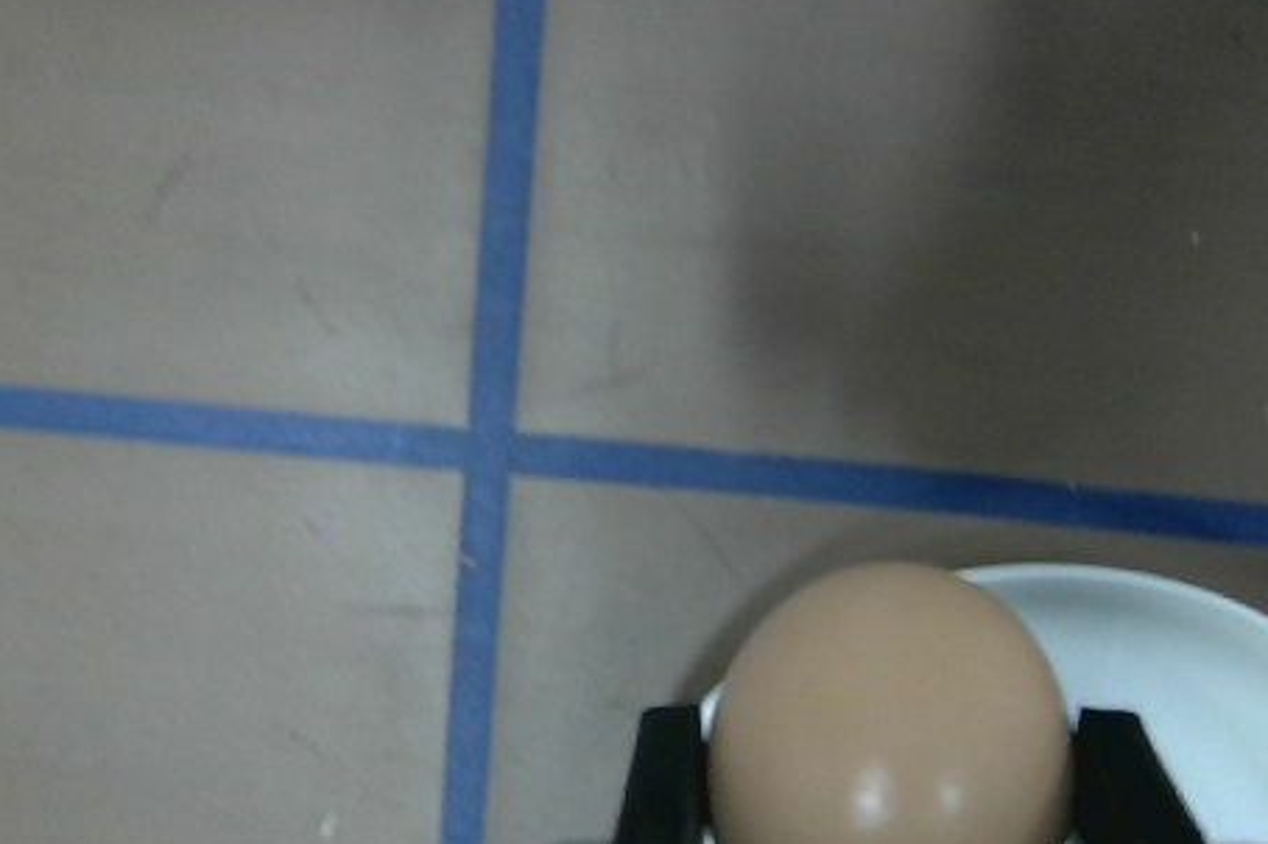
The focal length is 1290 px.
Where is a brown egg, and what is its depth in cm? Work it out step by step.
Position in the image: (886, 730)
Opposite edges: (710, 775), (1068, 775)
Size in the image = 1068 - 710 = 358 px
Actual size ≈ 3.9 cm
Distance = focal length × actual size / size in the image = 1290 × 3.9 / 358 = 14.1 cm
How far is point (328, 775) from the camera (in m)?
0.29
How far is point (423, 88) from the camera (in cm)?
25.6
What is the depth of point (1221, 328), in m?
0.26
